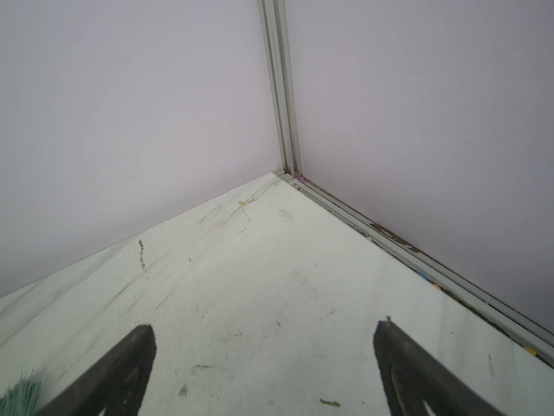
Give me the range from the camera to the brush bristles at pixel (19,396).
0.209 m.

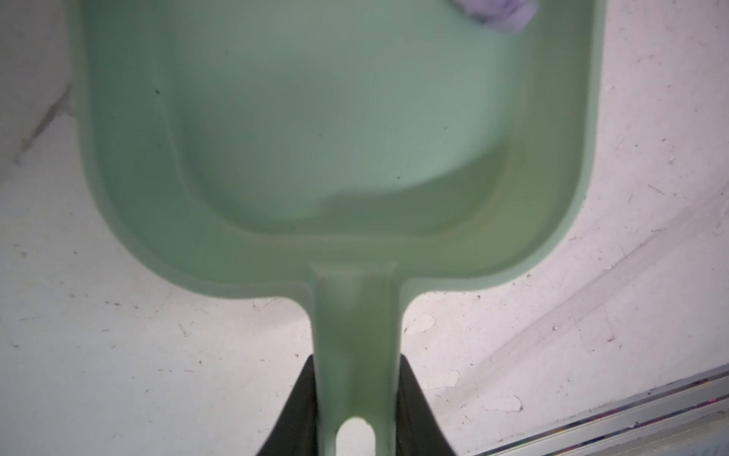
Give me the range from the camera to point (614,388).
0.181 m.

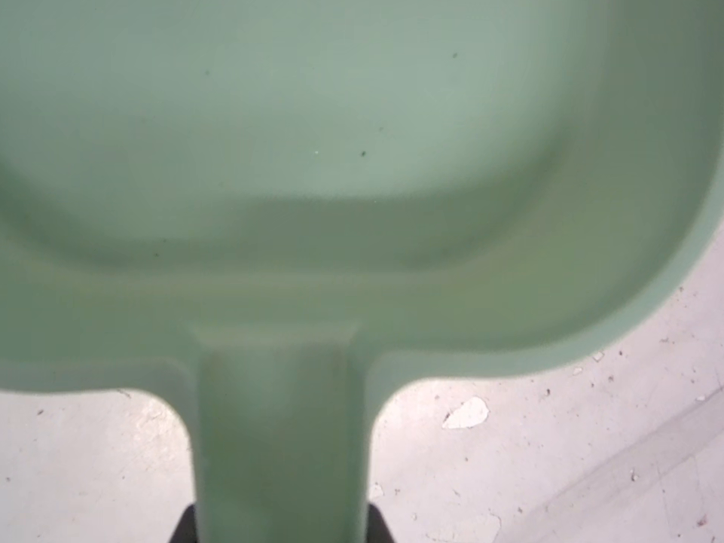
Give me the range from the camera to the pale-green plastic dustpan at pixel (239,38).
0.090 m.

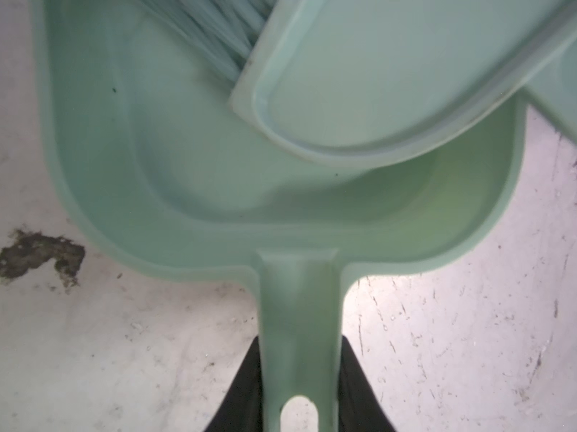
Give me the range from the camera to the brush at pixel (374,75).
0.061 m.

